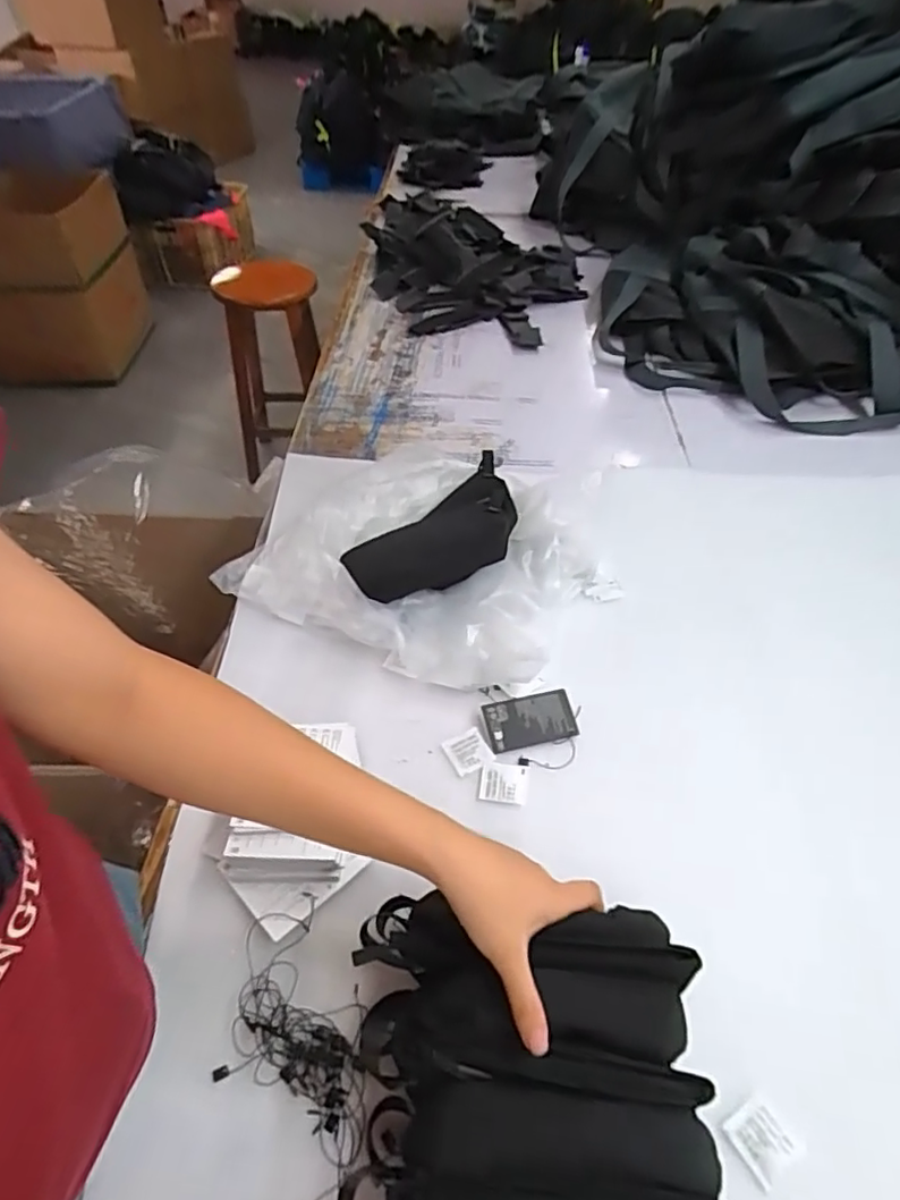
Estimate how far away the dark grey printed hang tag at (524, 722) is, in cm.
65.3
